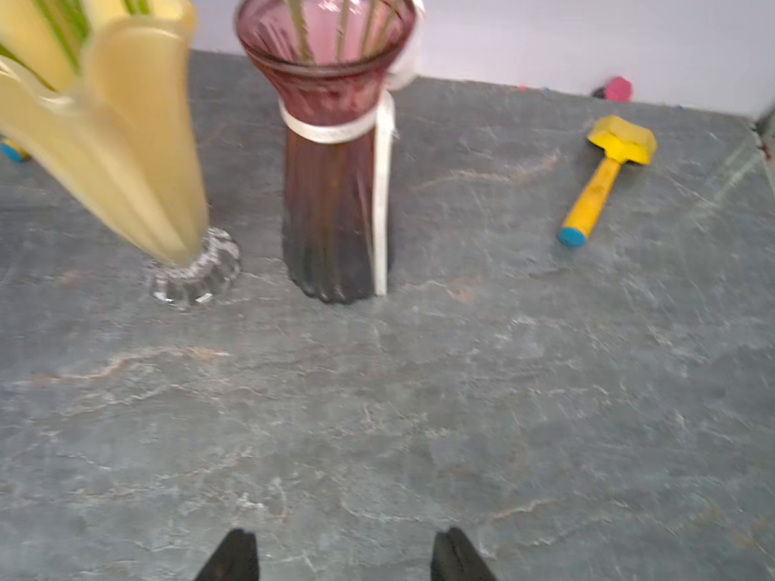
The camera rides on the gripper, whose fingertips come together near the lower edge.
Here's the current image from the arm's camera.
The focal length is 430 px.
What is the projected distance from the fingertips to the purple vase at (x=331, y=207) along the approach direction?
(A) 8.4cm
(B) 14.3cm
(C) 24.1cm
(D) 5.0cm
(C)
